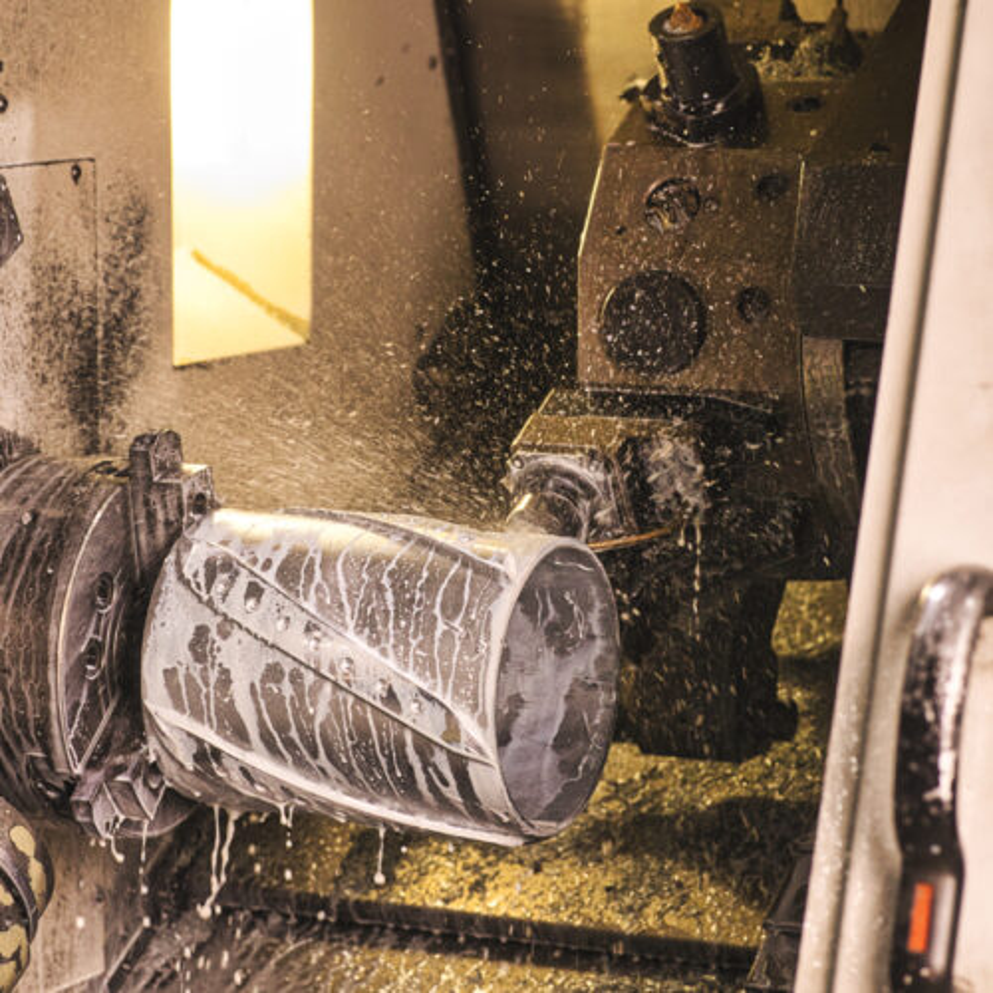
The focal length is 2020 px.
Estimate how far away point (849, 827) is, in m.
0.943
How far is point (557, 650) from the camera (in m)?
1.228
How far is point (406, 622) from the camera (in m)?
1.130
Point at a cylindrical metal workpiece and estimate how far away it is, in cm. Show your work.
Position in the image: (382, 670)
Opposite edges: (143, 646), (612, 694)
Size in pixels = √((612 - 143)² + (694 - 646)²) = 471 px
Actual size ≈ 27.0 cm
Depth = focal length · actual size / size in pixels = 2020 · 27.0 / 471 = 115.8 cm
